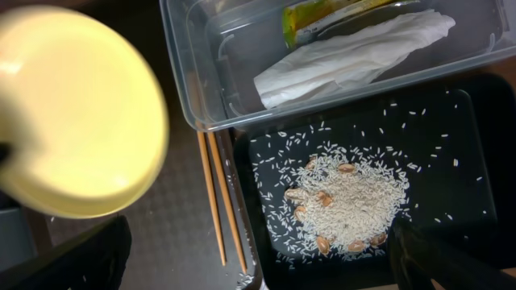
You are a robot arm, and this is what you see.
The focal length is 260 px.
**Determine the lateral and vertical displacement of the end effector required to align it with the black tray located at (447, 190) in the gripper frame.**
right: 8.2 inches; down: 3.7 inches

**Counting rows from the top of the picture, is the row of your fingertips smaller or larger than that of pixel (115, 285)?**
smaller

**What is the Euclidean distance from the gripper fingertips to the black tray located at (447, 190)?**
11.1 inches

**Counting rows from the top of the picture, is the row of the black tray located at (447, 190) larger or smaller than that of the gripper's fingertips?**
smaller

